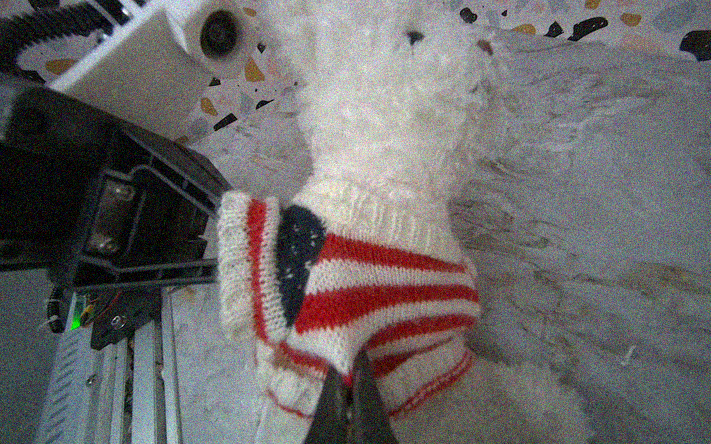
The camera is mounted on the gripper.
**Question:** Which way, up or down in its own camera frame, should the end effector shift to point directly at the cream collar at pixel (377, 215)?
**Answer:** up

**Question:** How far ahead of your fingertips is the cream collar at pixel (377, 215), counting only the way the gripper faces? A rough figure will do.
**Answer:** 3 centimeters

